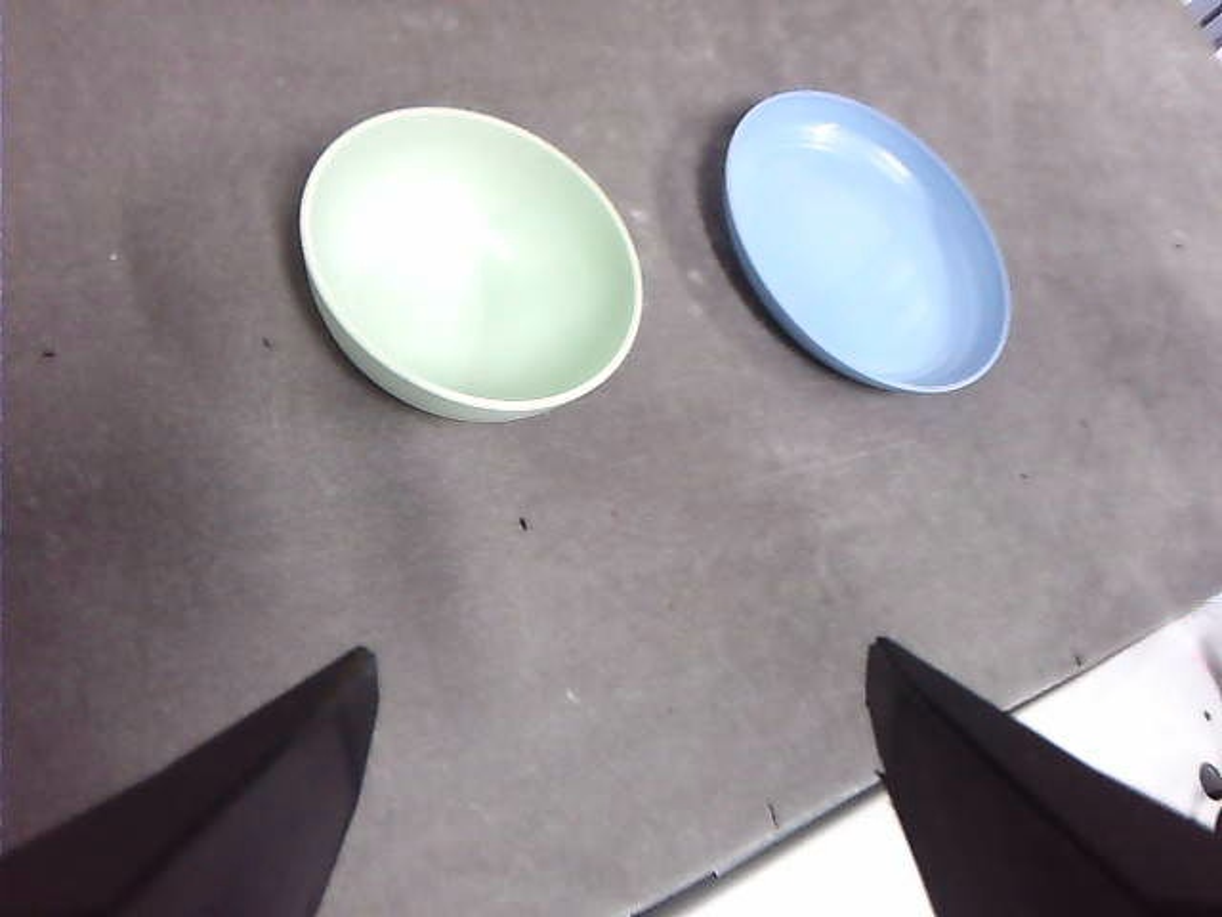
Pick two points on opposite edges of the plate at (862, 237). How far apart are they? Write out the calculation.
Actual size ≈ 20.0 cm
Edge pixels: (739, 122), (987, 371)
Apparent size = √((987 − 739)² + (371 − 122)²) = 351 px
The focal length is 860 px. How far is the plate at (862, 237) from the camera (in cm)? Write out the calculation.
Distance from the camera = focal length × actual size ÷ apparent size = 860 × 20.0 ÷ 351 = 49.0 cm
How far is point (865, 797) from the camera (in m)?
0.390
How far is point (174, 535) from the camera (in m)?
0.305
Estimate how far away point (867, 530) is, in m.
0.449
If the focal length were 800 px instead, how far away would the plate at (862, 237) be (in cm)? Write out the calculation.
Distance from the camera = focal length × actual size ÷ apparent size = 800 × 20.0 ÷ 351 = 45.6 cm
